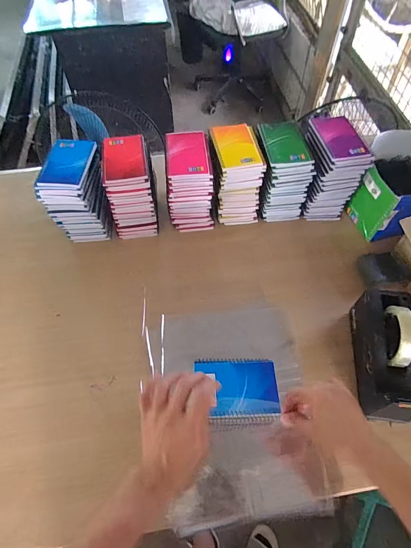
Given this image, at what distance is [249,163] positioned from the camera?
25.57 inches

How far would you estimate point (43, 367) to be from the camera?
0.598m

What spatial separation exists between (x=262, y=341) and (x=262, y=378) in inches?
4.11

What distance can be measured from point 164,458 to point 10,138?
2.579 meters

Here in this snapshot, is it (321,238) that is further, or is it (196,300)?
(321,238)

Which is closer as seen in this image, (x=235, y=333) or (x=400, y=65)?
(x=235, y=333)

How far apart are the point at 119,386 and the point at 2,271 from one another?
383 mm

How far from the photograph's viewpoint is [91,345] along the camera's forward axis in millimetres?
625

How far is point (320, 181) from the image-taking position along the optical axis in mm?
693

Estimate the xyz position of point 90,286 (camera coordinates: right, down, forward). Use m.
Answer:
(-0.247, 0.026, 0.701)

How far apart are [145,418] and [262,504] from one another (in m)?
0.266

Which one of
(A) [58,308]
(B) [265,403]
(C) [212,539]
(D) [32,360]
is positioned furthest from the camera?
(C) [212,539]

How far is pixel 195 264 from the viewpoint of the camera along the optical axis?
727mm

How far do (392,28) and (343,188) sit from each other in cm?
123.6

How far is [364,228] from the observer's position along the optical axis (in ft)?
2.497

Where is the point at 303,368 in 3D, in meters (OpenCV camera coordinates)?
(0.178, 0.173, 0.593)

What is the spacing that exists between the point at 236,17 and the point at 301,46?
20.09 inches

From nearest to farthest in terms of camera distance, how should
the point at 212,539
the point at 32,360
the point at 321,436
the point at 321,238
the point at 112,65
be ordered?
the point at 321,436
the point at 32,360
the point at 321,238
the point at 212,539
the point at 112,65

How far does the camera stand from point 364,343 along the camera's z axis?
0.559 m

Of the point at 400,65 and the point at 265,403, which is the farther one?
the point at 400,65

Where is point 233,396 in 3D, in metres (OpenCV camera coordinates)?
(0.044, 0.193, 0.513)

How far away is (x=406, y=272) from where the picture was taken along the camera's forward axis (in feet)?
2.149

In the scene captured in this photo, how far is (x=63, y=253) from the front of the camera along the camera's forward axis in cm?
74.6
